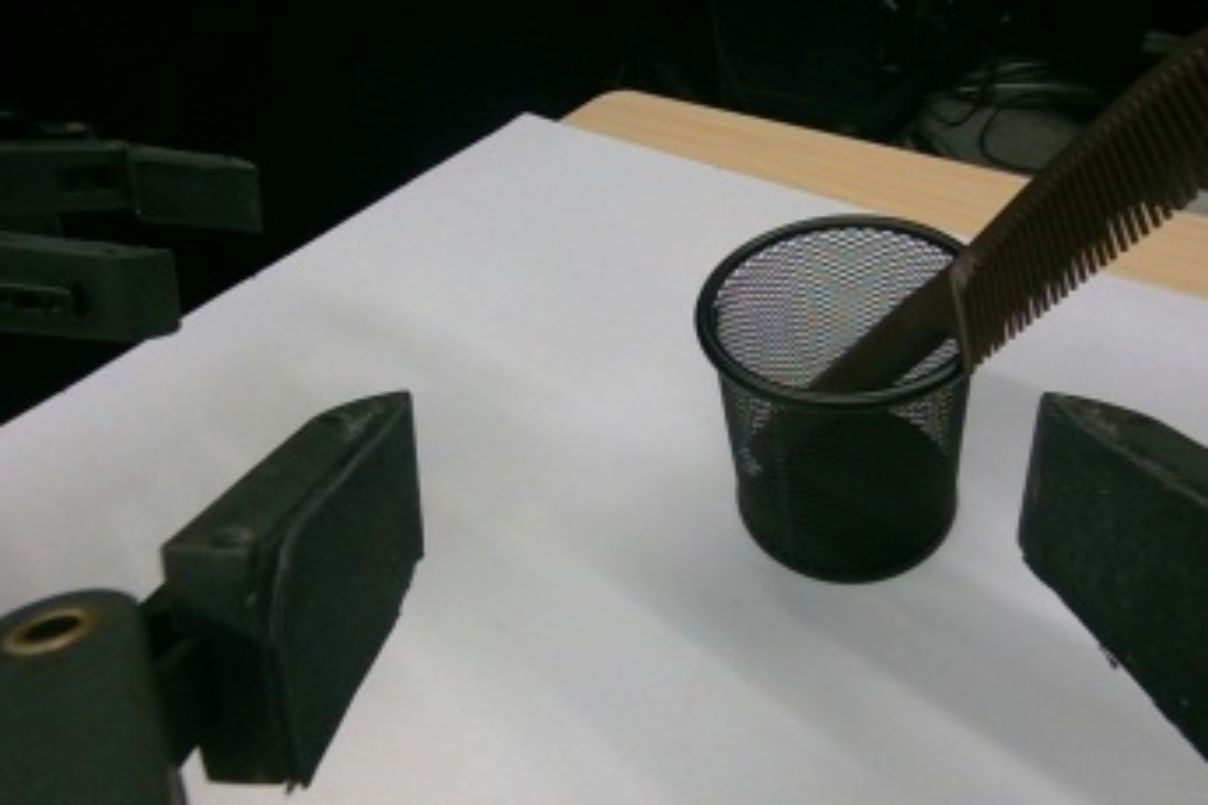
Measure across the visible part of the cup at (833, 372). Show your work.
Real size ≈ 12.6 cm
Opposite edges: (826, 218), (844, 578)
Size in the image = √((844 − 826)² + (578 − 218)²) = 360 px
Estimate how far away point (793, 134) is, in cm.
55.1
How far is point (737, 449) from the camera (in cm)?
26.0
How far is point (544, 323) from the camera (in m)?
0.410
